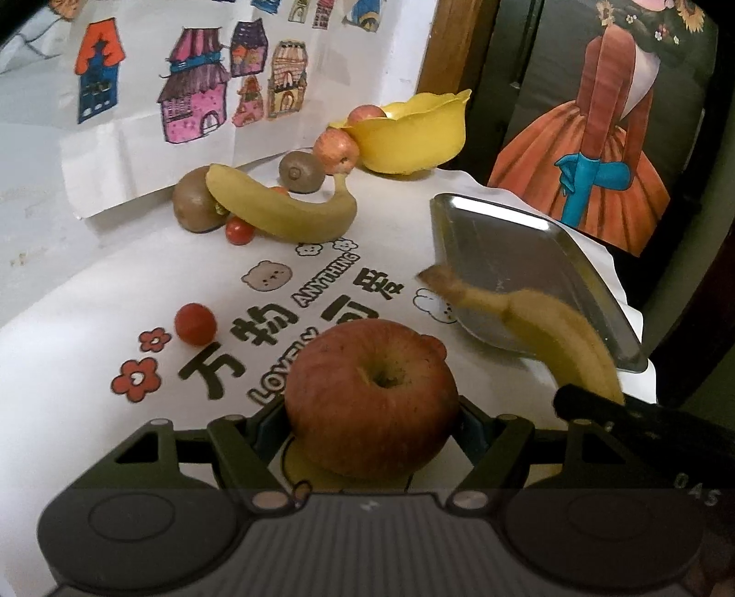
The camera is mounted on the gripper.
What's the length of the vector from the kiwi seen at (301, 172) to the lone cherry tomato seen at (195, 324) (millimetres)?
247 mm.

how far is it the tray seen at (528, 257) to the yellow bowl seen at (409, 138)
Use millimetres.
216 mm.

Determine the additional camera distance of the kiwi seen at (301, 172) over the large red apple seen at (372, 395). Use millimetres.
242 mm.

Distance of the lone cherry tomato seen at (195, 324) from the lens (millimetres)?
175 mm.

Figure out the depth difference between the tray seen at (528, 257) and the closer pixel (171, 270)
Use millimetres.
139 mm.

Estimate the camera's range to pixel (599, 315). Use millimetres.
301 mm.

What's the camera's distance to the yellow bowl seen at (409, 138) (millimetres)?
401 mm.

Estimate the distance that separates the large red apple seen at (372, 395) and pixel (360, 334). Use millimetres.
26 mm.

